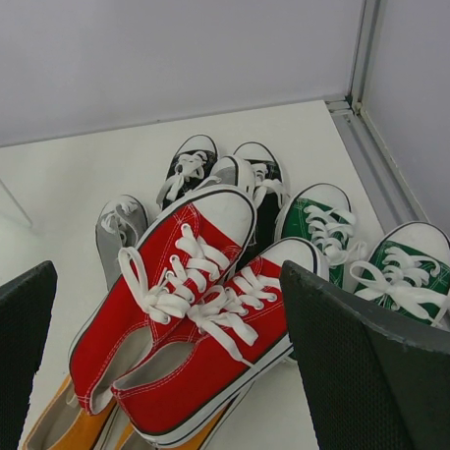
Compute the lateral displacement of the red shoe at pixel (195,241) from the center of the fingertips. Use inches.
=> right by 1.1 in
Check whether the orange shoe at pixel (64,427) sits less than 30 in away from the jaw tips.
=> yes
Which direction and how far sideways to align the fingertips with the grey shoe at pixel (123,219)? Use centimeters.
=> left by 5.3 cm
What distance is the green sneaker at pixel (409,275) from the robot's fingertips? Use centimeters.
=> ~36.1 cm
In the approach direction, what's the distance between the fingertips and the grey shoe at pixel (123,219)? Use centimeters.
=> ~21.9 cm
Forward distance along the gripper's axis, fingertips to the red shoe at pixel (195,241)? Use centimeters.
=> ~13.9 cm
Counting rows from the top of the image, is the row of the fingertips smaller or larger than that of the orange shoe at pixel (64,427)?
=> smaller
